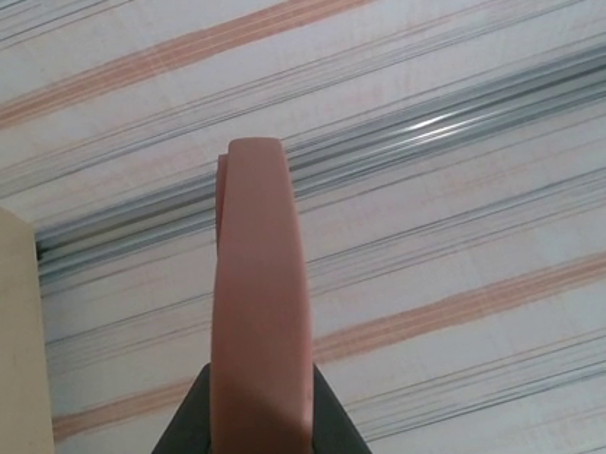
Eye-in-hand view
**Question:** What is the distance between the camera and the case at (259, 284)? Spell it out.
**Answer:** Seven centimetres.

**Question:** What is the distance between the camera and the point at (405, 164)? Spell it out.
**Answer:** Eighty-three centimetres.

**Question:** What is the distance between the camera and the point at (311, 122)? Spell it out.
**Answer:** Seventy-five centimetres.

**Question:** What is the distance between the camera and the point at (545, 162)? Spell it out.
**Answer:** Eighty-one centimetres.

